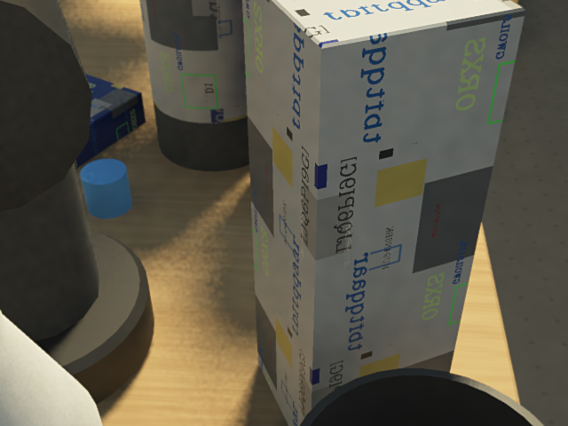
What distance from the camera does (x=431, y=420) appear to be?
0.258 metres

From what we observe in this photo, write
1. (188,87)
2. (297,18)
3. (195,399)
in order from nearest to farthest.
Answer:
1. (297,18)
2. (195,399)
3. (188,87)

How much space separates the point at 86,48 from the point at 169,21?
10.00 inches

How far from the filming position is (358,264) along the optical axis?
0.847 feet

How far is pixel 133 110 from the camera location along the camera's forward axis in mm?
549

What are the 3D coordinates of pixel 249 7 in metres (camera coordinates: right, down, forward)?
(-0.012, -0.071, 0.249)

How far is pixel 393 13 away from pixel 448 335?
0.487ft

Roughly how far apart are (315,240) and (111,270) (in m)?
0.173

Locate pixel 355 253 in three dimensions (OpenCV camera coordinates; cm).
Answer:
(2.5, 1.4, 25.4)

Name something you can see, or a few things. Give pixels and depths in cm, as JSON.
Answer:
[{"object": "cap", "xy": [106, 188], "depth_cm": 45.8}]

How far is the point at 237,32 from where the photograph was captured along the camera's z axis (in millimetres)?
455

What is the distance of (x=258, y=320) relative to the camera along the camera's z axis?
0.351m

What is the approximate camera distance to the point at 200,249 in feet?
1.468

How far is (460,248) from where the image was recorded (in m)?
0.276

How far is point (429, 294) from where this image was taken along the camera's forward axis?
0.285 m

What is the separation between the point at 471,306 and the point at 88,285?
0.688 ft

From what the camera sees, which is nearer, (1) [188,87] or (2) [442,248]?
(2) [442,248]

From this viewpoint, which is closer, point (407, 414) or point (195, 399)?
point (407, 414)
